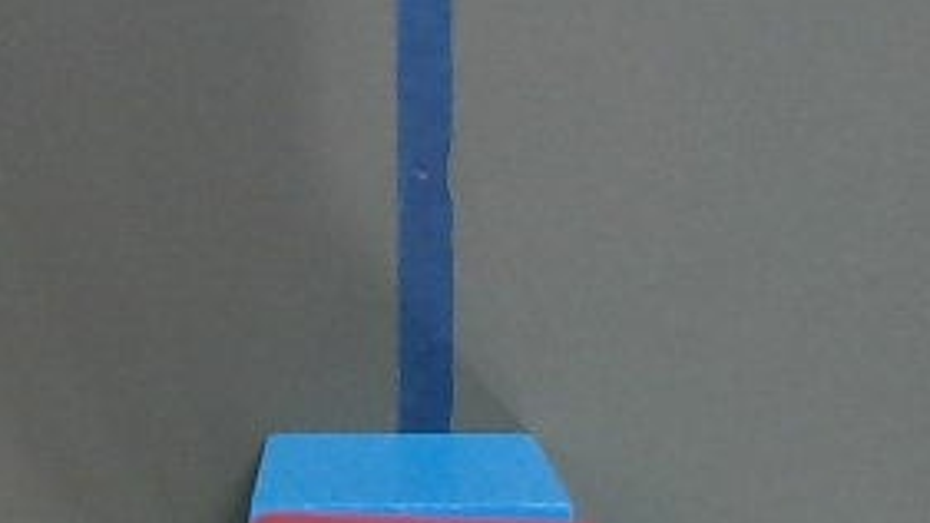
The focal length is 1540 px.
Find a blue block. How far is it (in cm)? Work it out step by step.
Position in the image: (369, 458)
Edge pixels: (259, 476), (557, 476)
Span in pixels = 557 - 259 = 298 px
True span ≈ 4.7 cm
Depth = focal length · true span / span in pixels = 1540 · 4.7 / 298 = 24.3 cm
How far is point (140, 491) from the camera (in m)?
0.273
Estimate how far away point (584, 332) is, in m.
0.273
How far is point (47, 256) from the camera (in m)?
0.272
